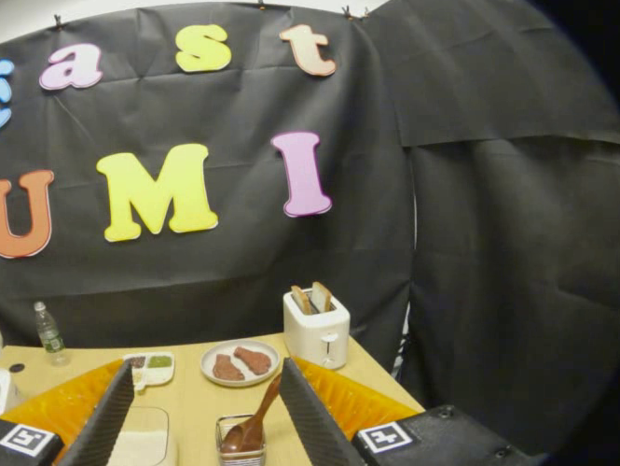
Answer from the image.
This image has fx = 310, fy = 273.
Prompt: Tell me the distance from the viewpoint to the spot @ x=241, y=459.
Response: As far as I can tell, the spot @ x=241, y=459 is 32.4 cm from the camera.

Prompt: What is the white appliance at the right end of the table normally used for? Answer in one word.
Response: Toasting

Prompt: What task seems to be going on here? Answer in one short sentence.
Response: A gripper seems to be preparing or serving food at a table.

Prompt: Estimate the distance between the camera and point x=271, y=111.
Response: The depth of point x=271, y=111 is 96.5 cm.

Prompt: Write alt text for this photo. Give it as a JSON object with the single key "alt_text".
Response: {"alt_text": "A two-fingered gripper with orange pads reaches over a table of food items, in front of a black backdrop with colorful letters."}

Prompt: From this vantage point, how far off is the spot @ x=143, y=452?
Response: The range from the camera to the spot @ x=143, y=452 is 32.9 cm.

